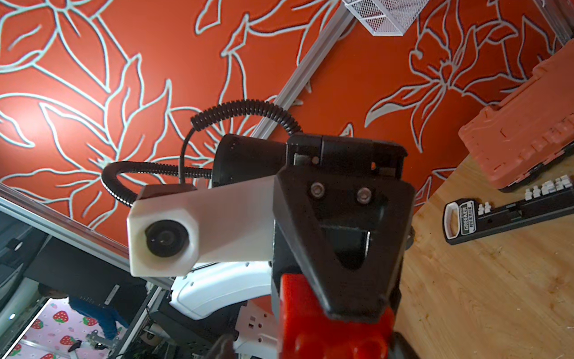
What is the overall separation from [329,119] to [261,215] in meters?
0.541

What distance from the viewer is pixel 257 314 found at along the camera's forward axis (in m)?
0.462

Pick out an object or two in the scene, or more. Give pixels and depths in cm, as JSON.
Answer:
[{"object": "black bit holder", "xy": [526, 210], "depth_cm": 49.6}]

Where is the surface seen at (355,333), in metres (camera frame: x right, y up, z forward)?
(0.020, -0.041, 0.084)

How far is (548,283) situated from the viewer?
16.83 inches

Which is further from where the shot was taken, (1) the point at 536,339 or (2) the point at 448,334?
(2) the point at 448,334

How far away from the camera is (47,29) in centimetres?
56.6

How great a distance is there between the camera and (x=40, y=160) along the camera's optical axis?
0.649m

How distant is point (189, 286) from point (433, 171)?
0.642m

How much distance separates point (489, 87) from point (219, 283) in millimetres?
729

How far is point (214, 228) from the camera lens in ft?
0.552

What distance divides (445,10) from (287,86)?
374 mm

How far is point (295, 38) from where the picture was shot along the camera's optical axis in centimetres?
61.0

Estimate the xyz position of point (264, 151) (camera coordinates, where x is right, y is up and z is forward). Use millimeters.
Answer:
(-13, 15, 181)

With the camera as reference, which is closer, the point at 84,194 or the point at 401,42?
the point at 401,42

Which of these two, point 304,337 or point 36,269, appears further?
point 36,269

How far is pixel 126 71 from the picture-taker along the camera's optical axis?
60.1cm

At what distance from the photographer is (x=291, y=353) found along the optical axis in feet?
0.277
